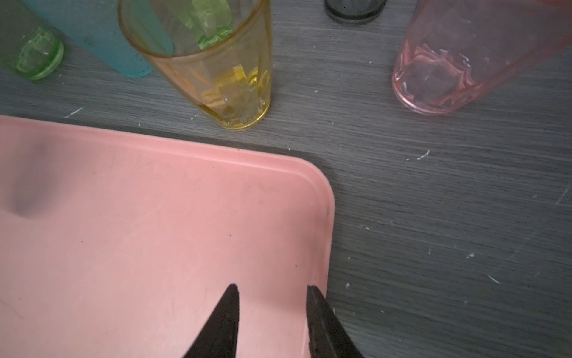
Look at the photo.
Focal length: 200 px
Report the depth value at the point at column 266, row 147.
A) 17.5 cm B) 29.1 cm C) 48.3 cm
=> A
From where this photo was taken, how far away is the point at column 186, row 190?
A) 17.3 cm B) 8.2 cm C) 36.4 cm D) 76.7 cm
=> A
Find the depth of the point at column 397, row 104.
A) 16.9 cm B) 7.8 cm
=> A
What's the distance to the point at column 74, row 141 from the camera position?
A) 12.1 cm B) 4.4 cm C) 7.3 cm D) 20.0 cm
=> D
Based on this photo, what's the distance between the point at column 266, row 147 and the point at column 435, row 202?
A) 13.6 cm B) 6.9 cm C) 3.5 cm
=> A
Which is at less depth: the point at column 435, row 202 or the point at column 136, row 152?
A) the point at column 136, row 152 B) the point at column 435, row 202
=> B
